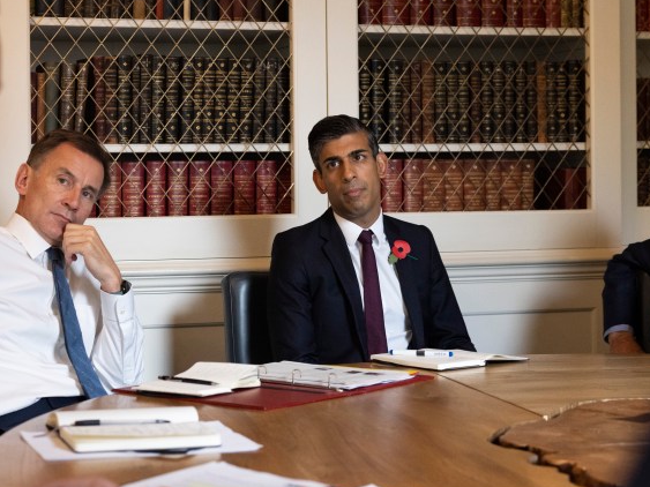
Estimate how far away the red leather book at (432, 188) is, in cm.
355.1
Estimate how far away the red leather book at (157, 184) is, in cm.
335.0
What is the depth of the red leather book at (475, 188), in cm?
358.0
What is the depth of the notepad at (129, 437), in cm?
165.8
